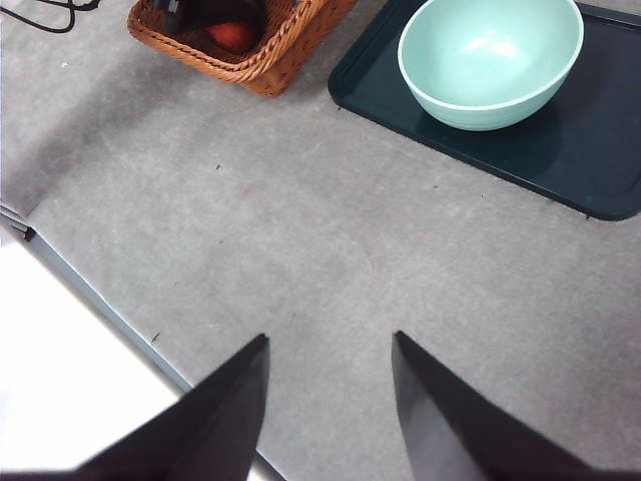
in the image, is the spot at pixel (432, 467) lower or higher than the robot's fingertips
Lower

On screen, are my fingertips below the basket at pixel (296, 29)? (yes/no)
Yes

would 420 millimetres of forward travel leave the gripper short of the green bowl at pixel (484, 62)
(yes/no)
No

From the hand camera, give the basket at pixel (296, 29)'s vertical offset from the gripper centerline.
Up by 98 millimetres

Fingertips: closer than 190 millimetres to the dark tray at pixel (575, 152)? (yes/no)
No

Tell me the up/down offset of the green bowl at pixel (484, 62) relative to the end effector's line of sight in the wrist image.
Up by 73 millimetres

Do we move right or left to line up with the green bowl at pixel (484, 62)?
Right

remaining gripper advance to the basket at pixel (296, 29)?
300 millimetres

